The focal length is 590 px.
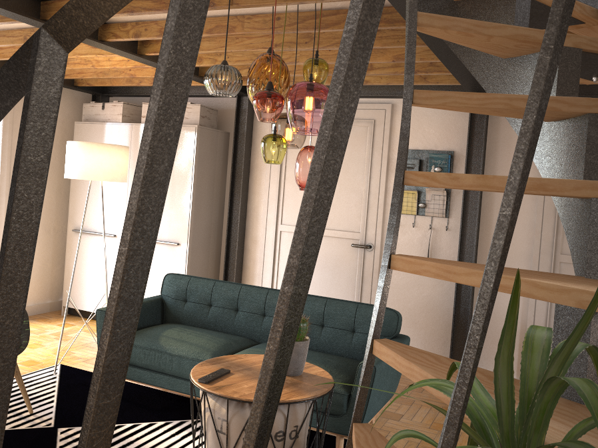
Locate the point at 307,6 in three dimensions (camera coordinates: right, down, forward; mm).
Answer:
(50, -1199, 3211)

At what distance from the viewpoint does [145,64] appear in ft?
15.4

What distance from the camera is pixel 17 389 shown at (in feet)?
13.1

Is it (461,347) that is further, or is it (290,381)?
(461,347)

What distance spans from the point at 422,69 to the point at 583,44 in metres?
2.47

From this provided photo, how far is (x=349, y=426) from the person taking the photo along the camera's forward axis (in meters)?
3.26

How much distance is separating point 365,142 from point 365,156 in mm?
126

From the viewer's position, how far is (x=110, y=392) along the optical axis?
702 mm

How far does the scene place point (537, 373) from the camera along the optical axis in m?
0.83

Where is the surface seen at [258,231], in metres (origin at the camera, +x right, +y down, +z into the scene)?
(-0.40, 0.08, 5.79)

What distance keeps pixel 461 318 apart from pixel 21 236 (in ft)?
14.9

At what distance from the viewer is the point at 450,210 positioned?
5012 mm

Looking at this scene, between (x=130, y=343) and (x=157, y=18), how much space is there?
3378mm

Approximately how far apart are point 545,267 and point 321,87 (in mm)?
2858

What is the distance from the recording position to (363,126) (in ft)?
17.4

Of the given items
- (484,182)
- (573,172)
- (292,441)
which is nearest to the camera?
(484,182)

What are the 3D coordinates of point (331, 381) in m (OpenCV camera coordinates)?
(0.15, 0.73, 2.80)

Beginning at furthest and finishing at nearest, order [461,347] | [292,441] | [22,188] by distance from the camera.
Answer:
[461,347] > [292,441] > [22,188]

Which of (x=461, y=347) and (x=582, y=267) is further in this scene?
(x=461, y=347)

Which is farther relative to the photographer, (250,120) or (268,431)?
(250,120)

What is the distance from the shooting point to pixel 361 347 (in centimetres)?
381

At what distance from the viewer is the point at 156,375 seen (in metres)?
3.80

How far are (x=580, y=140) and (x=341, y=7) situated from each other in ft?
6.27
